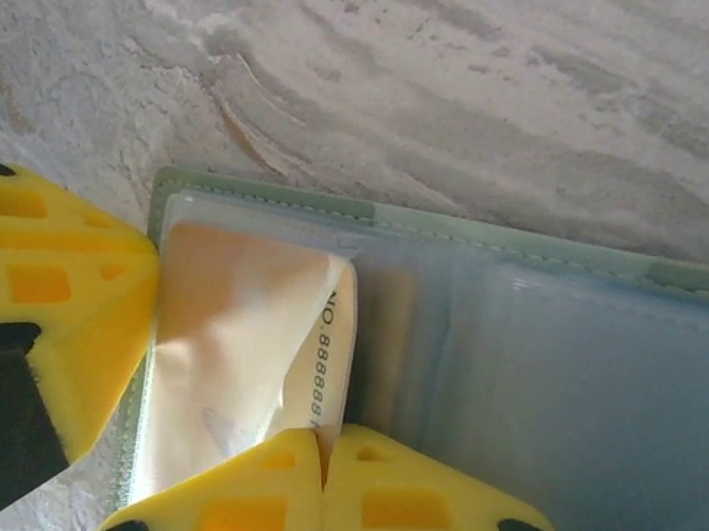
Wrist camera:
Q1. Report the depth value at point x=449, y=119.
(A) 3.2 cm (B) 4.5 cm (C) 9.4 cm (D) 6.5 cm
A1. (C)

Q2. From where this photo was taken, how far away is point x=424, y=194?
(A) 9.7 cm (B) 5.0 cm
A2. (A)

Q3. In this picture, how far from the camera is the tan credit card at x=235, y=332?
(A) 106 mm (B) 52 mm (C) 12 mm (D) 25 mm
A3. (A)

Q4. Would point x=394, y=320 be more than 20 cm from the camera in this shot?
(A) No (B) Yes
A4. (A)

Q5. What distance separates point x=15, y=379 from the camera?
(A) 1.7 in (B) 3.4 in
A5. (B)

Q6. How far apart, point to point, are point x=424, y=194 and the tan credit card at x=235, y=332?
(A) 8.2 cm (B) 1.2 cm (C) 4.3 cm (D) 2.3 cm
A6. (C)

